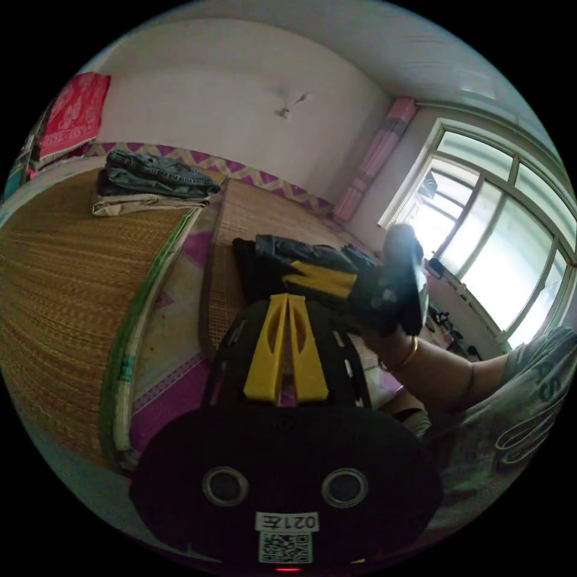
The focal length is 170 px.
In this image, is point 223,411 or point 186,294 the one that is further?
point 186,294

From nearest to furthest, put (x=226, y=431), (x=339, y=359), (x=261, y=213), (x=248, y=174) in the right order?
(x=226, y=431) → (x=339, y=359) → (x=261, y=213) → (x=248, y=174)

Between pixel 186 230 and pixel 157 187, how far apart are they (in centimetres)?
22.2

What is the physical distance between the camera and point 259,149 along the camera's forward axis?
165.2 cm

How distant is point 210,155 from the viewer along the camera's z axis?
1.517 m

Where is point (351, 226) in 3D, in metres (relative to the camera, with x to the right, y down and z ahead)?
(0.872, -0.965, 2.231)

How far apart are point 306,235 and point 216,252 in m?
0.697

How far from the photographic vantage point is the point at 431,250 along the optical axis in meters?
1.458

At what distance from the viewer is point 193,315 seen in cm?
28.5

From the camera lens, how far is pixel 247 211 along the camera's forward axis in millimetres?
872

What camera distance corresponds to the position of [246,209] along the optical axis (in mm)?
895

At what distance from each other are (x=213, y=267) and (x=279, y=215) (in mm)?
899

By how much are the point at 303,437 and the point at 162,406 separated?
0.226m

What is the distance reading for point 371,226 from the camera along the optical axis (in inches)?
78.06

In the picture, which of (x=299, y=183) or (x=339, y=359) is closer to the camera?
(x=339, y=359)

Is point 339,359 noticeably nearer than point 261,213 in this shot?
Yes

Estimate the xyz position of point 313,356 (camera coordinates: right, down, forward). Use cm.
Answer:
(1.1, 2.9, 7.6)

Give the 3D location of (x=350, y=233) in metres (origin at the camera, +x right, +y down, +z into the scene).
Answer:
(0.824, -0.831, 2.150)

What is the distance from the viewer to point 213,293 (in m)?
0.335

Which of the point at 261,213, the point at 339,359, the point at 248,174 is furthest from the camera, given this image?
the point at 248,174

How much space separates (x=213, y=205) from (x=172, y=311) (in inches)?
27.43

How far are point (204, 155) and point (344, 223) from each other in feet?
6.907

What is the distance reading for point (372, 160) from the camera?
1718 mm
